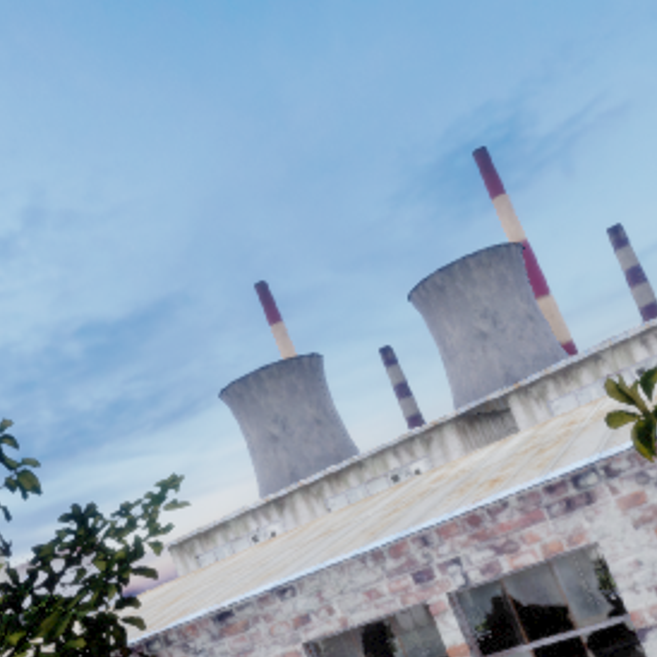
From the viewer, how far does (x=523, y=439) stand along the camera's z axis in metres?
11.7

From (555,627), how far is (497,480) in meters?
12.4

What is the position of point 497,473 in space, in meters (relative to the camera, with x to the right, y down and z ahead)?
(2.11, 1.84, 9.20)

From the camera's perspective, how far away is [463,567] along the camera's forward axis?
7662mm

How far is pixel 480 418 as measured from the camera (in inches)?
1365

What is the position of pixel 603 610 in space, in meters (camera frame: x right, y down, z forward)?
(7.09, 7.30, 18.33)

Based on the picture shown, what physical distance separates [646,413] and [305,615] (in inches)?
308

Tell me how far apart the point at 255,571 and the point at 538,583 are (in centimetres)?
1086

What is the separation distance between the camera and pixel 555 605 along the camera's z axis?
18.6 meters

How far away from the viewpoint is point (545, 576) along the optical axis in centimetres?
1912

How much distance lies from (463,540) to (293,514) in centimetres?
2782

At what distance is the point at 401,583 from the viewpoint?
26.3 ft

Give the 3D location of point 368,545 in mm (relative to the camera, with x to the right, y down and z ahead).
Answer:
(456, 2462, 8277)

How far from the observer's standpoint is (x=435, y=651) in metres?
19.2

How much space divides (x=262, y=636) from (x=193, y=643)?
108 centimetres

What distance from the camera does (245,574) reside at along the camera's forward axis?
1121cm

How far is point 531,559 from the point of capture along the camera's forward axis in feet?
24.0

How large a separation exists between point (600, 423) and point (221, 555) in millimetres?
34435
